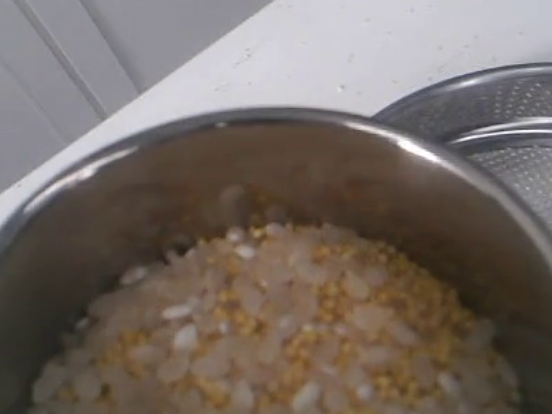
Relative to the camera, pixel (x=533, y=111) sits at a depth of 30.8cm.
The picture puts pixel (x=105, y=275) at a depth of 10.4cm.
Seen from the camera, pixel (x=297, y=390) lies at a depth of 8.2cm.
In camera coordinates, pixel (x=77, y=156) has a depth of 40.2cm.
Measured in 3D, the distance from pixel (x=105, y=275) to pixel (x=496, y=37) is 32.6cm.
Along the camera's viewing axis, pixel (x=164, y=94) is 41.6cm out.
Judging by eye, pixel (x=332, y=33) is 41.2cm from the camera.
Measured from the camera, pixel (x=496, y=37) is 37.4cm away.
